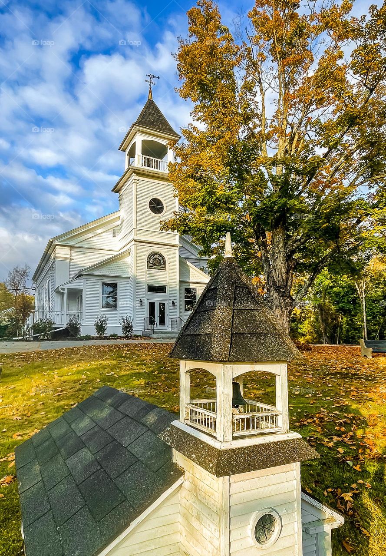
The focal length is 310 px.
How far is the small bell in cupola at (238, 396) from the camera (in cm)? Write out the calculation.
Edge pixels: (238, 382), (238, 414)
Actual size ≈ 32.0 cm
Size in pixels = 414 - 382 = 32 px
Depth = focal length × actual size / size in pixels = 310 × 32.0 / 32 = 310.0 cm
